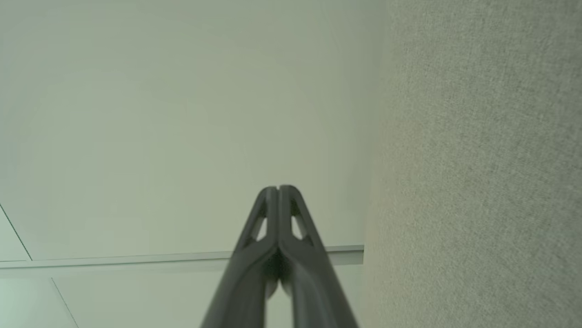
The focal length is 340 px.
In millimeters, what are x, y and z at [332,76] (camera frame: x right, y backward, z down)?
(82, -676, -171)

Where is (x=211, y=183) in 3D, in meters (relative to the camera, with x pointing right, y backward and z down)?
(-0.181, -0.771, 0.044)

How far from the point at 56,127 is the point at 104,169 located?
12.7 centimetres

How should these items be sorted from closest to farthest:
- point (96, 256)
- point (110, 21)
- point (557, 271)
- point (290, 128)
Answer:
point (557, 271) → point (110, 21) → point (290, 128) → point (96, 256)

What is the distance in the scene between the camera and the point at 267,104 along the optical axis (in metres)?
0.69

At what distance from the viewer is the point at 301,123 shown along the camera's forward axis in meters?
0.72

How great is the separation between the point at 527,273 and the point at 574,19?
104 millimetres

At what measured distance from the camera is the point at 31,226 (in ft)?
2.59

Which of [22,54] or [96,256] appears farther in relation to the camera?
[96,256]

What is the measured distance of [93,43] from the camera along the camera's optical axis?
60.3cm

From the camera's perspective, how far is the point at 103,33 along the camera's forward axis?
1.957 ft

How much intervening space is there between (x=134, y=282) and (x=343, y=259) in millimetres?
571

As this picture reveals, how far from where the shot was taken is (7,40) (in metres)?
0.58

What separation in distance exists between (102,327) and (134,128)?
67.9cm

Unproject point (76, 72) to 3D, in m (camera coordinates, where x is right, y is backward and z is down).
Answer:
(-0.409, -0.624, -0.175)

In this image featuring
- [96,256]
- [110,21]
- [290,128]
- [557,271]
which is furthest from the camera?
[96,256]

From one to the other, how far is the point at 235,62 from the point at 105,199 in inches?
17.54

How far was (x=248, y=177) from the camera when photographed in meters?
0.77

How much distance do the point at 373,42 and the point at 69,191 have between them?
0.73 metres

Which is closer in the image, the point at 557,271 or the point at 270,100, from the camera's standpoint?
the point at 557,271

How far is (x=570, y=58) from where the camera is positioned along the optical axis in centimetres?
13.3

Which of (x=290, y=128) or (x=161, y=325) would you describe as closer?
(x=290, y=128)

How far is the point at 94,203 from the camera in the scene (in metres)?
0.77
